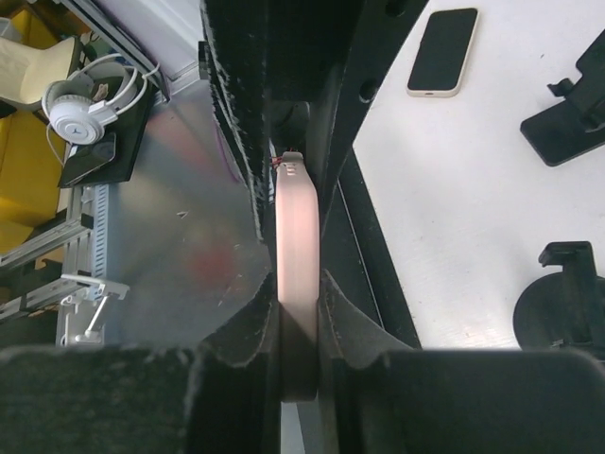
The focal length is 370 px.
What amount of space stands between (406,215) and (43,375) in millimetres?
479

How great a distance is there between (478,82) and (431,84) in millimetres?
62

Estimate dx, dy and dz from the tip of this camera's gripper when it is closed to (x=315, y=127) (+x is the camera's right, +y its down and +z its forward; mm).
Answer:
(7, -66, 21)

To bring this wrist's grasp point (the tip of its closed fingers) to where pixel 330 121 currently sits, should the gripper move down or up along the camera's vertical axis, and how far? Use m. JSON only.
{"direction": "up", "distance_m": 0.063}

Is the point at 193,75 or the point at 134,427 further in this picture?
the point at 193,75

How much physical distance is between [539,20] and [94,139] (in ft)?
2.691

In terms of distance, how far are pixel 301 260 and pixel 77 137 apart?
0.836 metres

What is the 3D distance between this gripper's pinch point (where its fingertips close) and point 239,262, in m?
0.427

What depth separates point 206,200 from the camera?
0.640 meters

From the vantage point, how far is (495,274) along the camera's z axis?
1.361ft

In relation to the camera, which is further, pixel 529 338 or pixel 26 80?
pixel 26 80

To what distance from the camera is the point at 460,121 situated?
49.5 cm

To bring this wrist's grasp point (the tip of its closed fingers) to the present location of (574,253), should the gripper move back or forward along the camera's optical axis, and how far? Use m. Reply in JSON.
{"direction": "forward", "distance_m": 0.087}

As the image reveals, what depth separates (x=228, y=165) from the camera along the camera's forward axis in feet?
2.122

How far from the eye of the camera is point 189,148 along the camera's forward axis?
0.706m

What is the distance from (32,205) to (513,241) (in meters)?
2.330

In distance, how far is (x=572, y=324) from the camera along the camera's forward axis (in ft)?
0.751

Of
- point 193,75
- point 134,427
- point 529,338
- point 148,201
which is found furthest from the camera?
point 193,75

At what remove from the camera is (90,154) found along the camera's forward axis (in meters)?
0.787

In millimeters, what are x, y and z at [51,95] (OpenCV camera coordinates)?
(-522, -284, 756)

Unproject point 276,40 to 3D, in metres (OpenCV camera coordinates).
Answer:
(-0.010, -0.067, 0.129)

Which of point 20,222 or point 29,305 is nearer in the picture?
point 29,305

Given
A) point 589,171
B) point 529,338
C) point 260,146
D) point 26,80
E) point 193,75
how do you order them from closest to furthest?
point 260,146 → point 529,338 → point 589,171 → point 193,75 → point 26,80

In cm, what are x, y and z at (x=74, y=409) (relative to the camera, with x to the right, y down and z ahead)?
(-1.9, 1.5, 3.1)

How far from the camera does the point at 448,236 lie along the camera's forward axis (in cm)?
45.1

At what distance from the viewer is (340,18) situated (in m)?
0.129

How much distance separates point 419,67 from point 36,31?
258.4 cm
